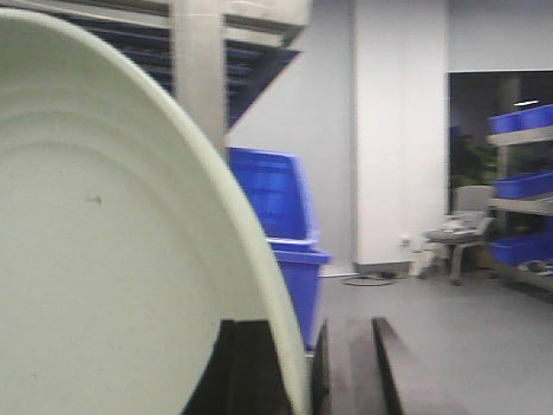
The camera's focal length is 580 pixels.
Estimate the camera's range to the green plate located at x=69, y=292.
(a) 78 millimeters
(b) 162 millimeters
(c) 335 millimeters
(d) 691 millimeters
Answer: (b)
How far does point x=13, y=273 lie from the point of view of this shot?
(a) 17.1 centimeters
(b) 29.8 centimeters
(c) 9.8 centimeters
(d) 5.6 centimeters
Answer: (a)
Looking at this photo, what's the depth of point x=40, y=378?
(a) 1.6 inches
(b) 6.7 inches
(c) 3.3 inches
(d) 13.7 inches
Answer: (b)
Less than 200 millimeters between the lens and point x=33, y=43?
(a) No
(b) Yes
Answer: (b)
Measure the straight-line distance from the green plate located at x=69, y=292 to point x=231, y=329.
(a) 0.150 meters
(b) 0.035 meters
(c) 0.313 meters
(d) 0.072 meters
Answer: (d)
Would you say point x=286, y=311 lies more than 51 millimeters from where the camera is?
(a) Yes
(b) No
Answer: (a)
